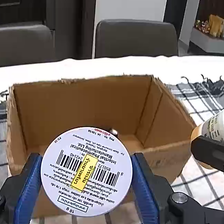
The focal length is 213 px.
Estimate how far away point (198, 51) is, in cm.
252.3
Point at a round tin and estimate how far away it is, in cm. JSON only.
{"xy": [87, 172], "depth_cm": 10.5}
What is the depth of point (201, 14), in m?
2.411
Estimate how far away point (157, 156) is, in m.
0.227
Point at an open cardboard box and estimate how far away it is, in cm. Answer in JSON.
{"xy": [168, 111], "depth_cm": 31.4}
